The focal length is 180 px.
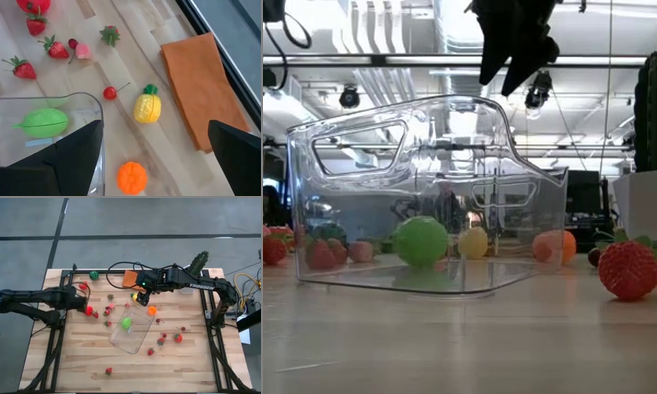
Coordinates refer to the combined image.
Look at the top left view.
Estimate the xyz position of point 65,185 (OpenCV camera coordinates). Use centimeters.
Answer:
(-2.3, 3.1, 6.5)

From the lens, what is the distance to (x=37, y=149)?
0.325 m

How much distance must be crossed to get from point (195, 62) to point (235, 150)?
1.034ft

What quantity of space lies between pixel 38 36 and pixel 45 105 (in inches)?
5.64

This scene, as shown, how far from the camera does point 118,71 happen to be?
0.367 metres

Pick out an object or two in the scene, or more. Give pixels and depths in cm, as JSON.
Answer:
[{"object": "orange fruit", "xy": [132, 178], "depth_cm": 29.2}, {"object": "folded orange cloth", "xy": [201, 88], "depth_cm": 35.9}, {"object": "small yellow pineapple", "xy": [148, 107], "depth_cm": 31.0}, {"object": "cherry", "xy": [110, 92], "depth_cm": 33.6}]

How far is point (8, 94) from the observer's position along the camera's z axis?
1.122 ft

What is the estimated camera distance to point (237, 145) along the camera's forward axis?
0.077 meters

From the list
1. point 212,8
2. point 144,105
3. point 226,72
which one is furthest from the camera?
point 212,8

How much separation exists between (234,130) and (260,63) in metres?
1.684

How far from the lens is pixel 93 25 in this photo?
0.384 meters

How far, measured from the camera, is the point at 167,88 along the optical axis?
0.366m

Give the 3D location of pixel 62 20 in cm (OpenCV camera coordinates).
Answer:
(-14.1, -16.1, 38.1)

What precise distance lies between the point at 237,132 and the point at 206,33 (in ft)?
1.118

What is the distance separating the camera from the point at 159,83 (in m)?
0.367

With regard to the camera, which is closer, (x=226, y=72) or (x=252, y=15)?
(x=226, y=72)

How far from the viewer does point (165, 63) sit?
1.222 feet

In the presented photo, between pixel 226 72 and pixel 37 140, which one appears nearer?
pixel 37 140
